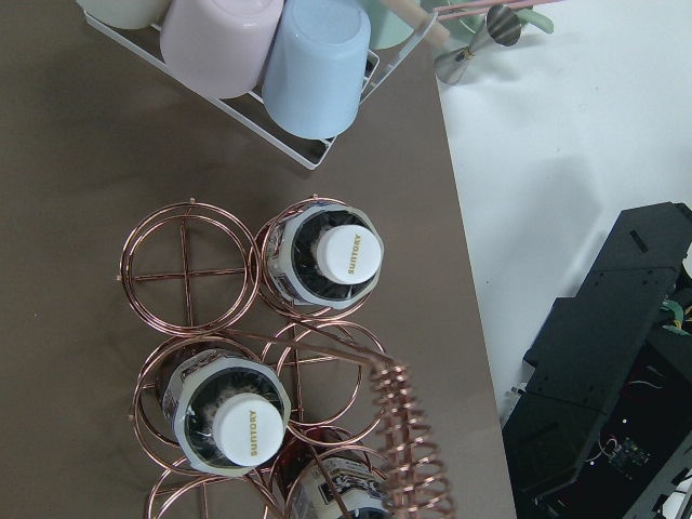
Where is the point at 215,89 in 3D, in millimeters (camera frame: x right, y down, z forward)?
(-93, -123, 358)

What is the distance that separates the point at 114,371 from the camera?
40.6 centimetres

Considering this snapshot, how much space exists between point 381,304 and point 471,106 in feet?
1.066

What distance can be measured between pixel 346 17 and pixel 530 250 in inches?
17.88

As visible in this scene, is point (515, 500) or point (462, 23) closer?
point (515, 500)

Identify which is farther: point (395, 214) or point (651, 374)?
point (651, 374)

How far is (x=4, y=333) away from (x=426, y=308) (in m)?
0.362

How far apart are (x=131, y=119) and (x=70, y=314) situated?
6.58 inches

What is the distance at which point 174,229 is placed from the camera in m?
0.429

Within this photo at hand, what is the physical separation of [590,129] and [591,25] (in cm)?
15.9

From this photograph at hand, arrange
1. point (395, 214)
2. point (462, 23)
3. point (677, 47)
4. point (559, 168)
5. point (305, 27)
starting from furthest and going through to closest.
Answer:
point (677, 47) > point (559, 168) > point (462, 23) > point (395, 214) > point (305, 27)

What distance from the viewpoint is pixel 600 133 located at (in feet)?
2.395

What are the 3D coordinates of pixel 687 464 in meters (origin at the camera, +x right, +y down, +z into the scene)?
(0.365, 0.216, 0.535)

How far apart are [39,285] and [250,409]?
239 mm

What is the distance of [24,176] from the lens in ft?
1.289

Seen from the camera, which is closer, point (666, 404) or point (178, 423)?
point (178, 423)

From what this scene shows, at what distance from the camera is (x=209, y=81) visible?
1.148 feet

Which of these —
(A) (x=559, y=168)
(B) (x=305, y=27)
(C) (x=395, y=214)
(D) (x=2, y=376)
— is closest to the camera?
(B) (x=305, y=27)

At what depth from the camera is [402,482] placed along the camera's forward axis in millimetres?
234

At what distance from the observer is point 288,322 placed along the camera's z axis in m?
0.456

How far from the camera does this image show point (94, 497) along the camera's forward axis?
0.395m

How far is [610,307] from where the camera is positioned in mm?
588

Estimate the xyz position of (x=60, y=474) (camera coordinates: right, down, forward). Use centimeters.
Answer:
(-22.2, 16.4, 38.8)
